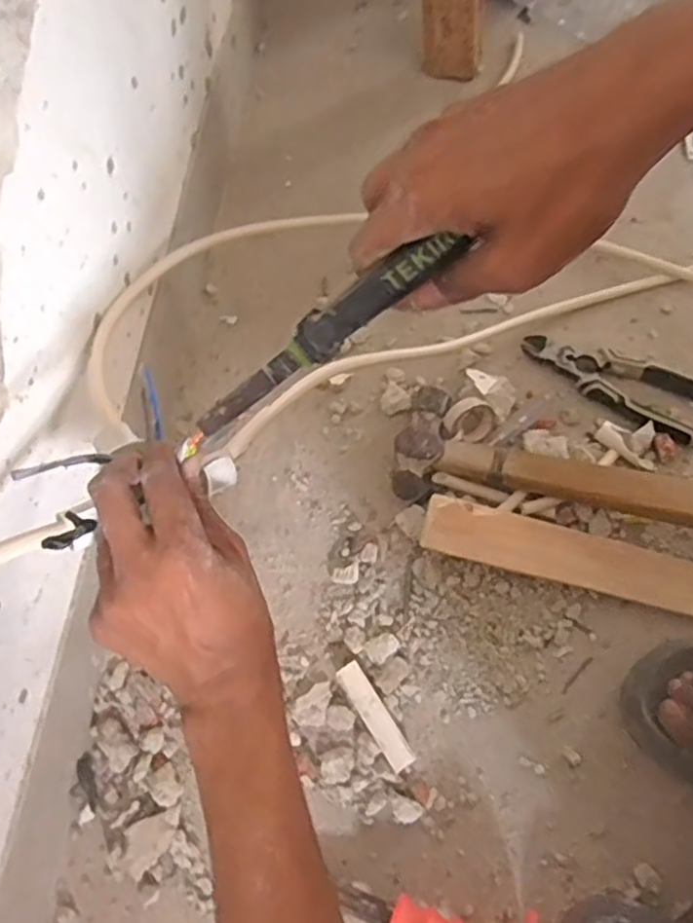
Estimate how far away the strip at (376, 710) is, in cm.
54.8
